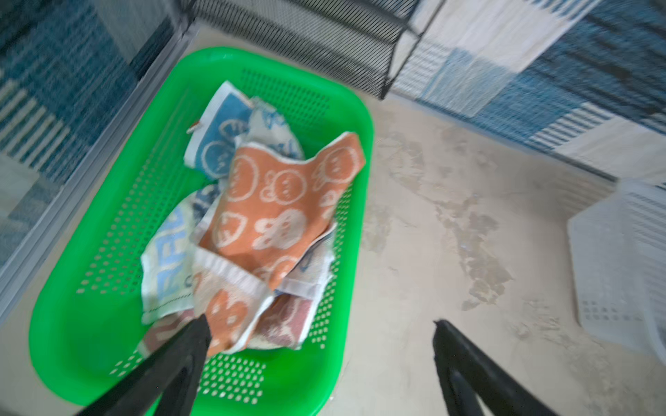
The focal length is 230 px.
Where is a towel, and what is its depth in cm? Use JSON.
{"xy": [276, 207], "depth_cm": 28.4}
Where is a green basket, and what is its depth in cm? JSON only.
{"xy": [86, 328], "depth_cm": 21.4}
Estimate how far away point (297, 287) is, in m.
0.254
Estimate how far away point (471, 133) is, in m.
0.493
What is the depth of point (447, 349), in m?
0.084
